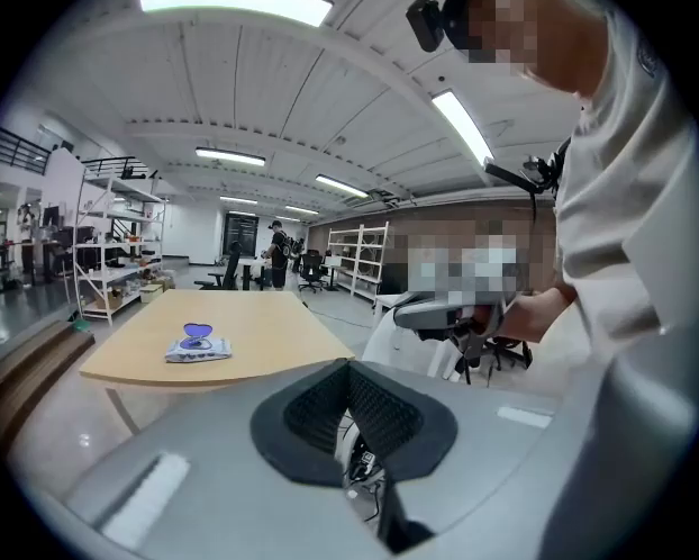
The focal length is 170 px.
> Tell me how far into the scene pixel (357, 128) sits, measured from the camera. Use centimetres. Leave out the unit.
195
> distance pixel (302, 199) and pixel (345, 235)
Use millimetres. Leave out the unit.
1982
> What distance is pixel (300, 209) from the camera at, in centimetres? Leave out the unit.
551
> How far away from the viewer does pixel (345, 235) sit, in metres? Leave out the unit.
5.61
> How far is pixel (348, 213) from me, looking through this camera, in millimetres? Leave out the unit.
5613
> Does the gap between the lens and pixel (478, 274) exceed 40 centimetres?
No
